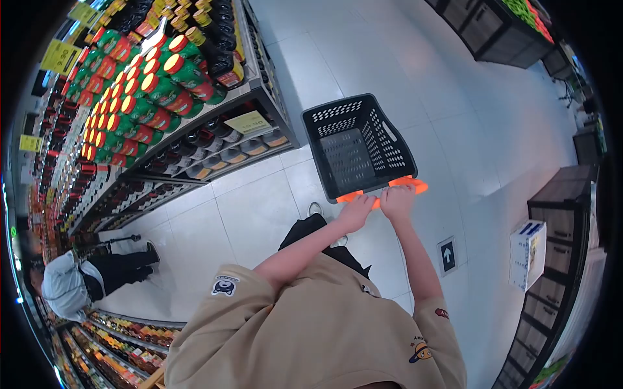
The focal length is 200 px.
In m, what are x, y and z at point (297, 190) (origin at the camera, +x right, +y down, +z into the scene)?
(-0.079, -0.085, 1.410)

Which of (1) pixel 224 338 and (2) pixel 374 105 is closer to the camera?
(1) pixel 224 338

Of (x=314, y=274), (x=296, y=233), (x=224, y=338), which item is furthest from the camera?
(x=296, y=233)

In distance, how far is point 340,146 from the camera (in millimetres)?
1313

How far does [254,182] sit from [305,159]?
1.365 feet

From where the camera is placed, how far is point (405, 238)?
1.372 ft

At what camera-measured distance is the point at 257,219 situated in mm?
1456

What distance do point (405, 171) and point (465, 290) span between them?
1518 millimetres

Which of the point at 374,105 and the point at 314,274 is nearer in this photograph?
the point at 314,274

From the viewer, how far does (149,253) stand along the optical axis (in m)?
1.619

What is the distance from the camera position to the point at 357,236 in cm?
134.4

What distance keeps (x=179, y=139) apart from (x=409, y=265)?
38.05 inches

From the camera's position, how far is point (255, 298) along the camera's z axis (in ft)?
0.866

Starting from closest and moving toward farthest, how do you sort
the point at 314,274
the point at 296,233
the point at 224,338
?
1. the point at 224,338
2. the point at 314,274
3. the point at 296,233

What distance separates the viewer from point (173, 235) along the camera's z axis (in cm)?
160.7

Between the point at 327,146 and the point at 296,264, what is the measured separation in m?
1.060

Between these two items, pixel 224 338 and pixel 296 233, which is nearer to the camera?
pixel 224 338

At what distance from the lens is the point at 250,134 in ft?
3.032

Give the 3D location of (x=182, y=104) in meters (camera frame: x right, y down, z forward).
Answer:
(-0.396, -0.306, 0.477)

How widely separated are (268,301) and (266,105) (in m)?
0.659

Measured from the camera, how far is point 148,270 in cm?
165.1

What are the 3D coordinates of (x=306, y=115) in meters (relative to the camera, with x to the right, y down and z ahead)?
(-0.008, -0.413, 0.891)

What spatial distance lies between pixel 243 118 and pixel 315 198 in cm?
78.7
